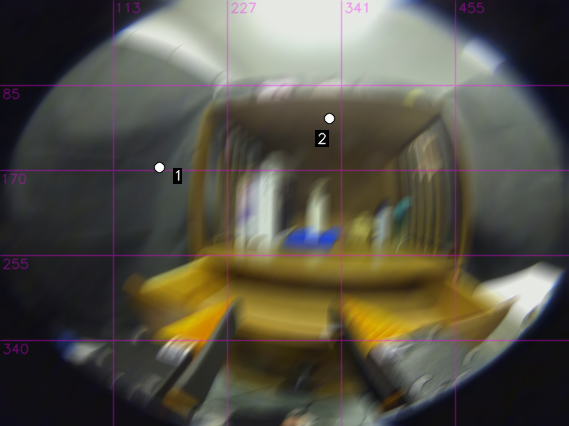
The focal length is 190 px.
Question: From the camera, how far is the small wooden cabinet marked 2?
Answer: Approximately 423 millimetres

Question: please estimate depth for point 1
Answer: Approximately 808 millimetres

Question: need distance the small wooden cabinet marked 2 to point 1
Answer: Approximately 832 millimetres

